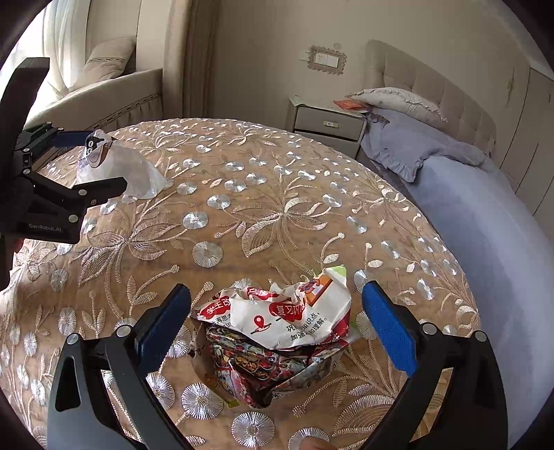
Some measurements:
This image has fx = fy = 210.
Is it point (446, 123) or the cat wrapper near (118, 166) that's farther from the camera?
Point (446, 123).

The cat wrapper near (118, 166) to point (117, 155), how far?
Approx. 0.5 inches.

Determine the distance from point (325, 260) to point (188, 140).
Approx. 11.3 inches.

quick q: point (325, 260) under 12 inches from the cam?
Yes.

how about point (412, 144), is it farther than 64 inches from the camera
No.

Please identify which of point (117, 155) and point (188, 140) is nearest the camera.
Point (117, 155).

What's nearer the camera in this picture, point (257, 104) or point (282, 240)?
Point (282, 240).

